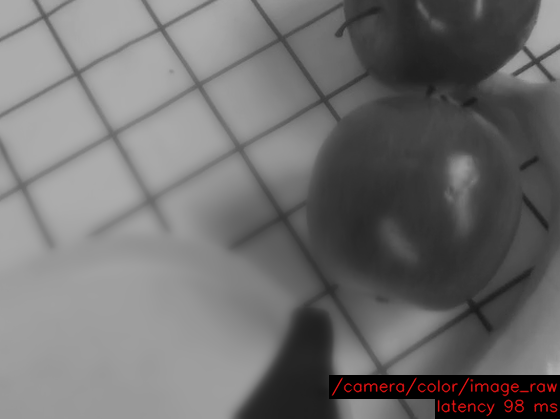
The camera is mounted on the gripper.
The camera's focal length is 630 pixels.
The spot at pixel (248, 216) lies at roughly 11.4 inches from the camera.
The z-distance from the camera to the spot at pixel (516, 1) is 9.3 inches.
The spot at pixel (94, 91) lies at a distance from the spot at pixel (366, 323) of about 7.0 inches.
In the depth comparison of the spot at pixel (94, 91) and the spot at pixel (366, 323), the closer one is the spot at pixel (366, 323).
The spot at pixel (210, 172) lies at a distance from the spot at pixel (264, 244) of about 1.7 inches.
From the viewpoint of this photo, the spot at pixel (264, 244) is 11.2 inches away.
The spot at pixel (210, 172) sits 11.8 inches from the camera.
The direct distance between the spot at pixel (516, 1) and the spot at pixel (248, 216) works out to 5.5 inches.
